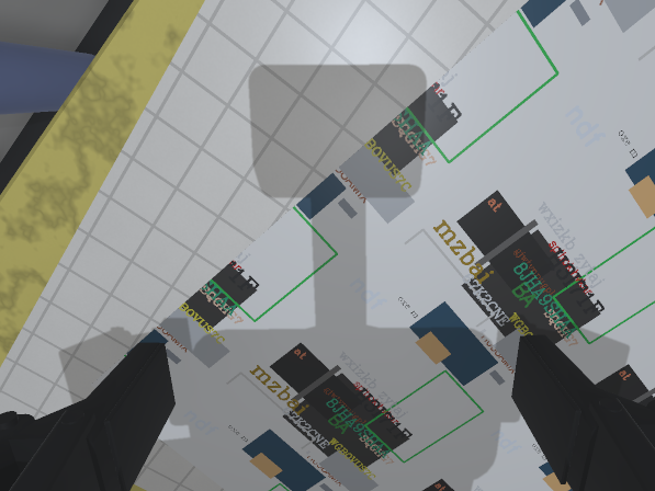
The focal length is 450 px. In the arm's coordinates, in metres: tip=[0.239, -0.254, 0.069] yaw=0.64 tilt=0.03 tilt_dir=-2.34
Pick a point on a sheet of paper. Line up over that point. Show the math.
Sheet of paper: pixel (448, 276)
Going straight down, the gripper lands at: (345, 332)
Offset right in the picture ~ 0.036 m
Offset up in the picture ~ 0.022 m
Picture right, in the arm's axes = (cos(yaw), sin(yaw)) = (cos(0.64), sin(0.64)) = (0.802, 0.597)
Picture up, in the arm's axes = (-sin(yaw), cos(yaw)) = (-0.597, 0.802)
Move = offset right * picture right + offset up * picture up = 0.036 * (0.802, 0.597) + 0.022 * (-0.597, 0.802) = (0.016, 0.039) m
New position = tip + move = (0.239, -0.254) + (0.016, 0.039) = (0.255, -0.215) m
Length of the move = sqrt(0.016**2 + 0.039**2) = 0.042 m
Lined up before the move (within 0.02 m)? 0.042 >= 0.02, so no
